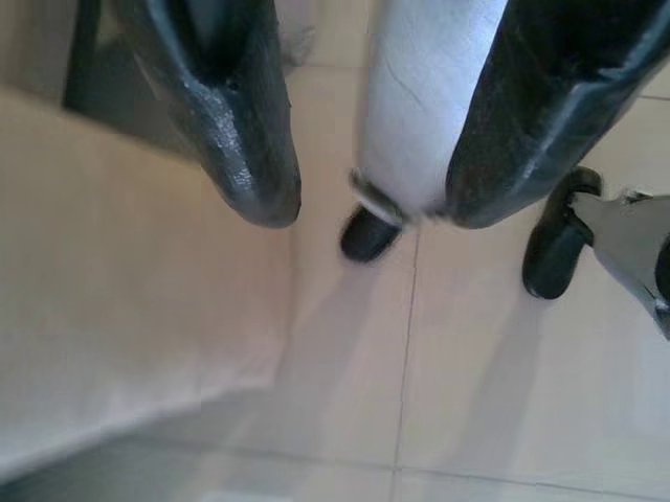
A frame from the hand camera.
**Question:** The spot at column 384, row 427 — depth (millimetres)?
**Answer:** That's 663mm.

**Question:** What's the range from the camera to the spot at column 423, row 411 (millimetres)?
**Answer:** I'd estimate 644mm.

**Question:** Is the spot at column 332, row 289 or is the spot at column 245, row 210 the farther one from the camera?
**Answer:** My answer is the spot at column 332, row 289.

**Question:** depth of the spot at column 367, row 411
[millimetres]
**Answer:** Maybe 665mm.

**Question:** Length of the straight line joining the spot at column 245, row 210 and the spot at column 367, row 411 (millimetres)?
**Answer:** Roughly 638mm.

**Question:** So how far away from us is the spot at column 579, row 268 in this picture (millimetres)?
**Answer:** Roughly 659mm.

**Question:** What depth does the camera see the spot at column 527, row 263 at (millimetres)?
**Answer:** 651mm, roughly.

